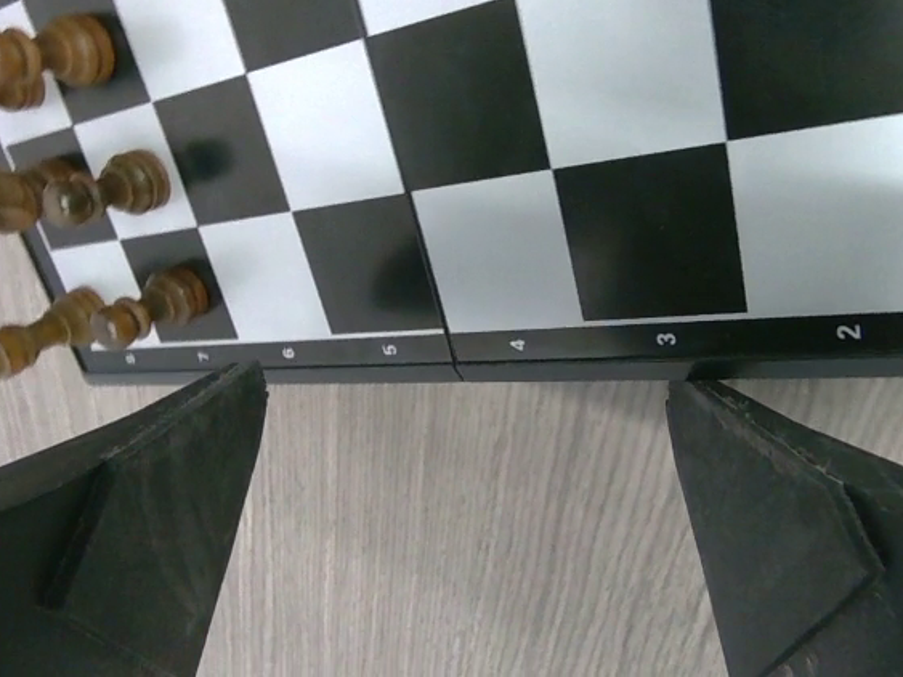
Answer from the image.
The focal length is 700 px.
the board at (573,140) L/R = right
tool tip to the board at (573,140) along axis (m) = 0.03
